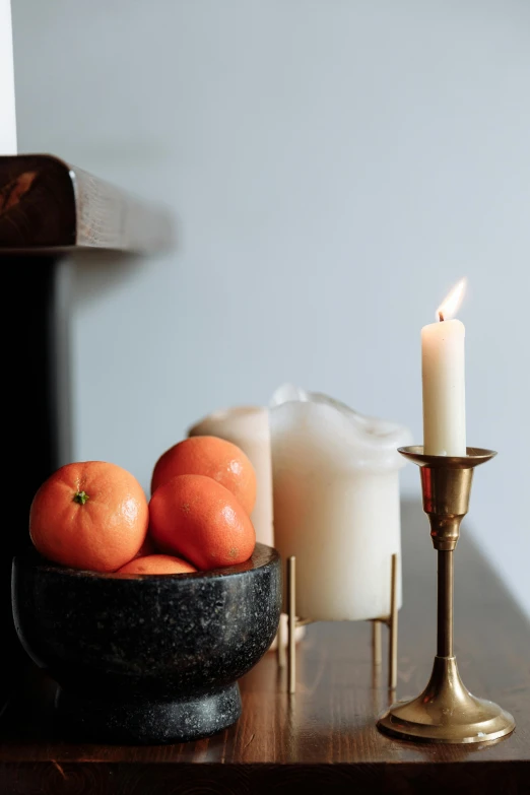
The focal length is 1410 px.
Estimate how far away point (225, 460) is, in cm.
78.9
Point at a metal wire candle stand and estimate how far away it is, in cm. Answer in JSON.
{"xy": [376, 628], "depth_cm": 88.5}
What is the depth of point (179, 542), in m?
0.727
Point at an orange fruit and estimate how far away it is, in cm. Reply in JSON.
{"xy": [89, 516], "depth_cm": 71.1}
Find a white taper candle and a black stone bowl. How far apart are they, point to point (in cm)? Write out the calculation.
White taper candle: pixel (444, 382), depth ≈ 71.4 cm
Black stone bowl: pixel (146, 644), depth ≈ 69.4 cm
Gap across the image ≈ 19.8 cm
Depth gap = 71.4 − 69.4 = 2.0 cm
Straight-line distance = √(gap across the image² + depth gap²) = √(19.8² + 2.0²) = 19.9 cm
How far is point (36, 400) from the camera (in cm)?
97.5
